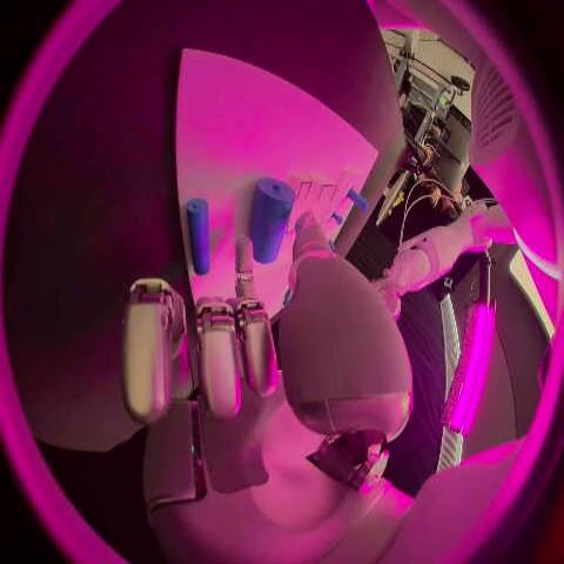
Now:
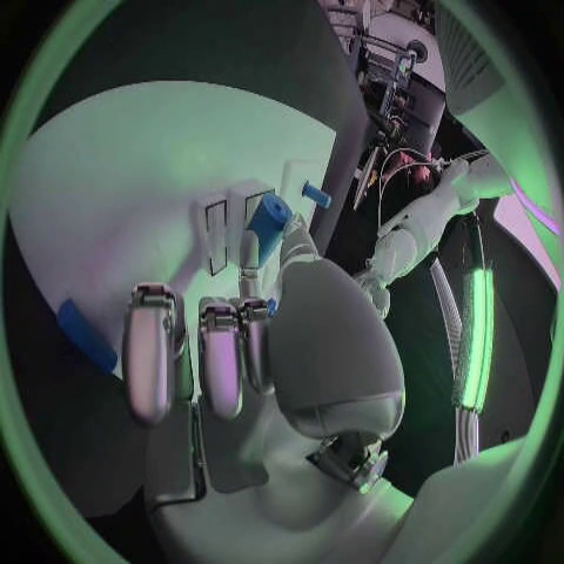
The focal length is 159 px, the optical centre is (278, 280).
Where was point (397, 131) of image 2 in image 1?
[429, 161]
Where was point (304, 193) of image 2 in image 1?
[348, 195]
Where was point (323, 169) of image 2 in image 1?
[363, 181]
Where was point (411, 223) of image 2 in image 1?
[428, 247]
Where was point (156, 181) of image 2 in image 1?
[278, 153]
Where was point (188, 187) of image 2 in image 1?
[291, 165]
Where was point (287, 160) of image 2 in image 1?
[343, 168]
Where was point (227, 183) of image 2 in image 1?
[309, 172]
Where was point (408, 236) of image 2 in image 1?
[423, 257]
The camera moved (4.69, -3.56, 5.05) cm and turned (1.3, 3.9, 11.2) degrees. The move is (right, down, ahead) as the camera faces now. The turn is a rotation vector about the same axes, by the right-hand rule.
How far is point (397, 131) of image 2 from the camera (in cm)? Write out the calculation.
Same point in image 1: (429, 161)
Lens distortion: too large to triangulate
Depth by eye ≈ 39.0 cm
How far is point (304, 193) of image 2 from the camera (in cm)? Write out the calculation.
Same point in image 1: (348, 195)
Lens distortion: too large to triangulate
Depth by eye ≈ 22.3 cm
